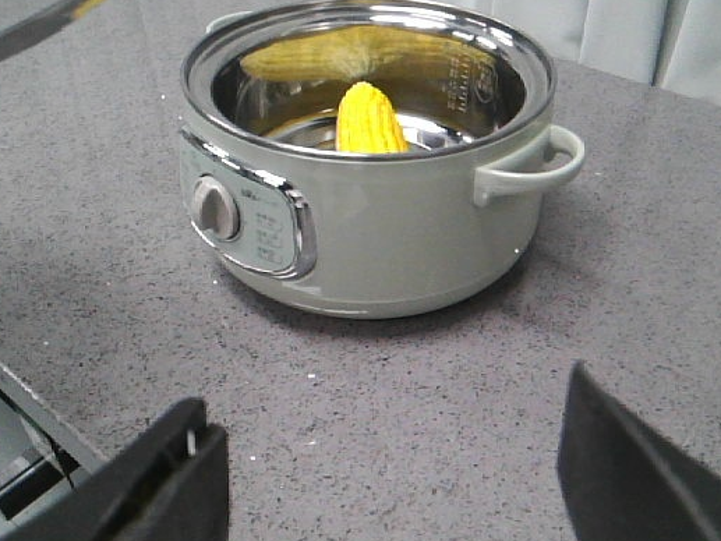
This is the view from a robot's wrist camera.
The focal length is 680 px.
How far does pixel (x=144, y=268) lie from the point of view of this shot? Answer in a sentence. It's 0.495 m away.
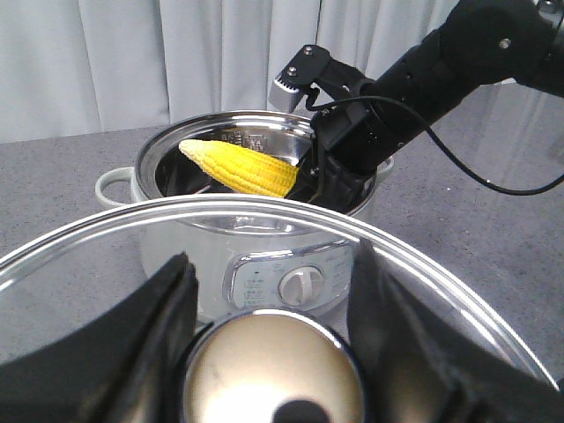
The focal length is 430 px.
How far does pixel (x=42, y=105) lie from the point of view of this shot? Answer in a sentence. It's 0.683 m away.
